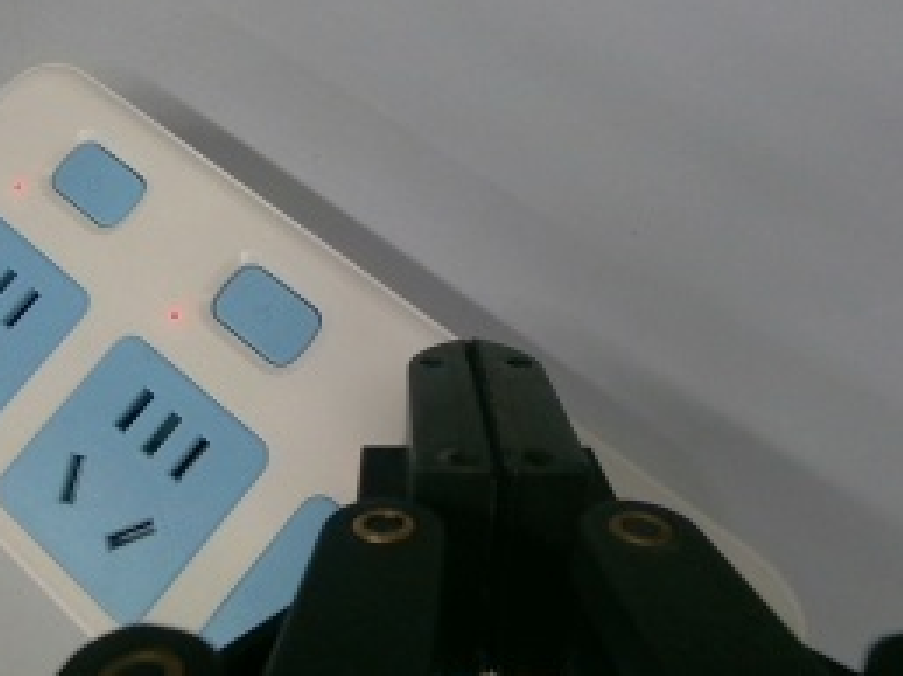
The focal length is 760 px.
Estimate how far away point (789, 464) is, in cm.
13.3
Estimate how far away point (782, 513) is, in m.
0.131
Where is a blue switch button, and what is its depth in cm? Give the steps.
Location: (260, 306)
Endpoints: (245, 343), (288, 288)
Size in the image = √((288 − 245)² + (343 − 288)²) = 70 px
Physical size ≈ 1.1 cm
Distance = focal length × physical size ÷ size in the image = 760 × 1.1 ÷ 70 = 11.9 cm
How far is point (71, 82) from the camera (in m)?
0.142
